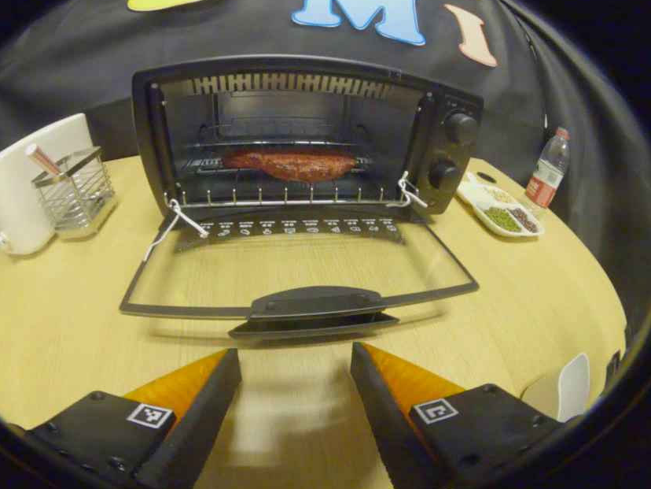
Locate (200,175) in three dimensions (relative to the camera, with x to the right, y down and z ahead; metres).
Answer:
(-0.160, -0.101, 0.285)

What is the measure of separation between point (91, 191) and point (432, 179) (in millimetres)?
438

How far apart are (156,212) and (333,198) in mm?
242

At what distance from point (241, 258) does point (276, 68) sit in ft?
0.674

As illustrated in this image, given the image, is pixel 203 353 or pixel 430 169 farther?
pixel 430 169

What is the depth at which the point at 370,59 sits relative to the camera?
0.440m

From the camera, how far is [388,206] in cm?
30.0

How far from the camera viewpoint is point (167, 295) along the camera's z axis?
189mm

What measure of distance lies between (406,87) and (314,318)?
0.242m

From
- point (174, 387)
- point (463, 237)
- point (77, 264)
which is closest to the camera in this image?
point (174, 387)

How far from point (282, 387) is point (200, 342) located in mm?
76

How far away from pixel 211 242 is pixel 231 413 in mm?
195

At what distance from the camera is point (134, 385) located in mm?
120

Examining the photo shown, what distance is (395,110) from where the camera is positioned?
0.260m

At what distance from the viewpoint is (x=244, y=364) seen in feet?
0.528

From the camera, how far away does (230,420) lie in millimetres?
121

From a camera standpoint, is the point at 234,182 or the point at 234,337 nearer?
the point at 234,337

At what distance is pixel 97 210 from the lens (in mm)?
234

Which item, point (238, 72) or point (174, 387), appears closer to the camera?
point (174, 387)

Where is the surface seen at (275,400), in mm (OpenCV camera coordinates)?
(-30, 124, 142)

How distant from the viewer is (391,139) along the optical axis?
28.3 cm

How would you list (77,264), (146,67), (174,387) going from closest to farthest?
(174,387) → (146,67) → (77,264)

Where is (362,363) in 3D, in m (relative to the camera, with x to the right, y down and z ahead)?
(0.024, 0.078, 0.130)
